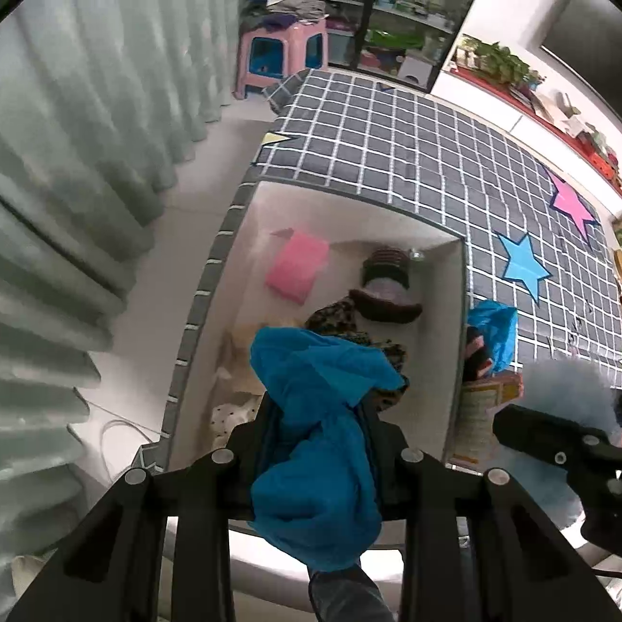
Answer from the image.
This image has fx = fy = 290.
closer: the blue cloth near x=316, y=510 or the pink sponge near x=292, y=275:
blue cloth
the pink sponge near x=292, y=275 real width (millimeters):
45
